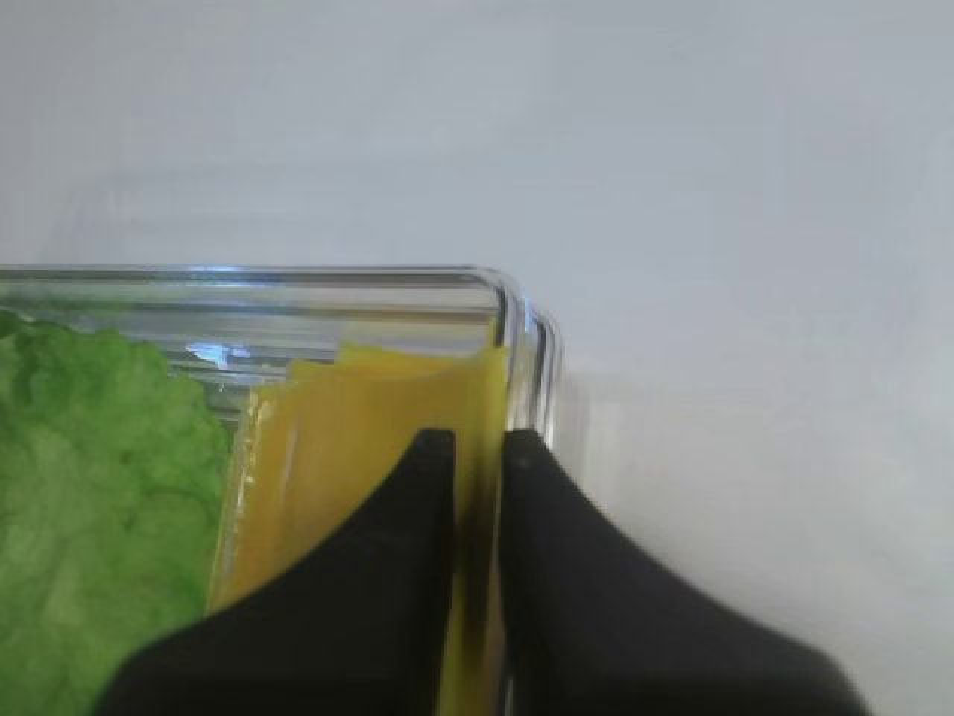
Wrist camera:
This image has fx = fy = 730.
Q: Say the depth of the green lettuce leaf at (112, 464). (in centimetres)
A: 20.4 cm
